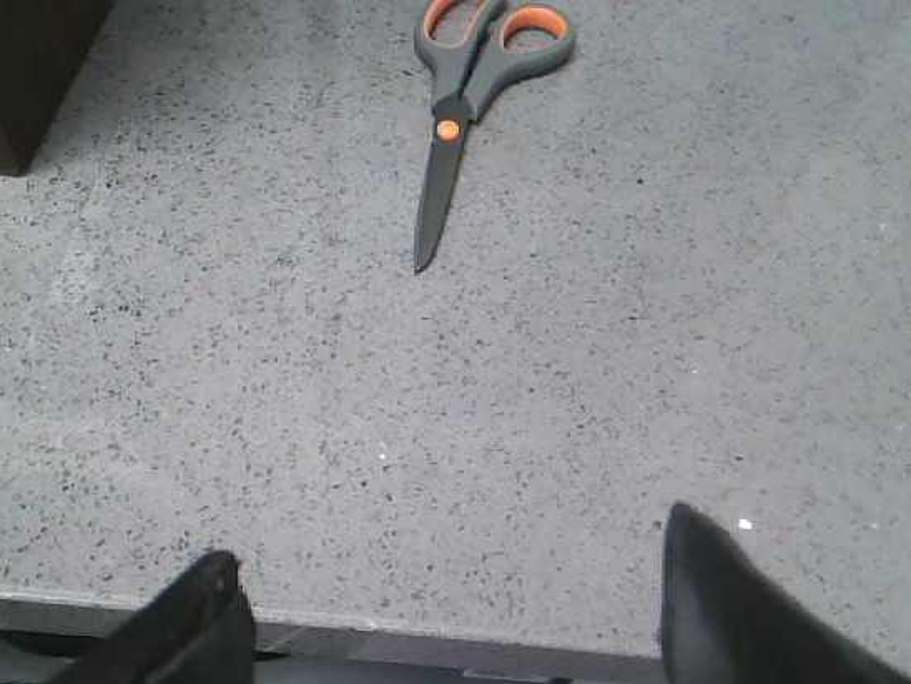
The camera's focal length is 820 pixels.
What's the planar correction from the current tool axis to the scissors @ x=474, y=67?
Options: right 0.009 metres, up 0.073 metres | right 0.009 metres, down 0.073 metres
right 0.009 metres, up 0.073 metres

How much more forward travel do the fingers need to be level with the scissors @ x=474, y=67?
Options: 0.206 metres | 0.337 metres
0.337 metres

